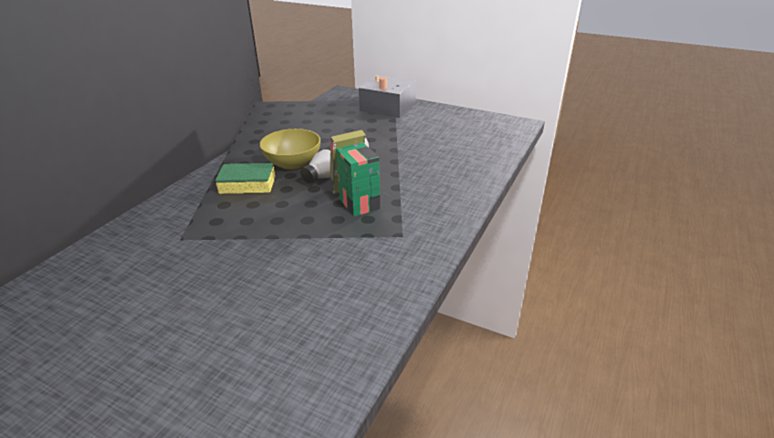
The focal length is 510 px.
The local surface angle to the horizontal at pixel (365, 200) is 90 deg.
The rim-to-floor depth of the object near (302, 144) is 41 mm.
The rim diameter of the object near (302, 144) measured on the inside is 108 mm.
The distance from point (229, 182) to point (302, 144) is 186 mm.
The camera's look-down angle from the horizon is 35 deg.
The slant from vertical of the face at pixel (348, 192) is 0 deg.
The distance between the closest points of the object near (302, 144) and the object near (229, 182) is 7 mm.
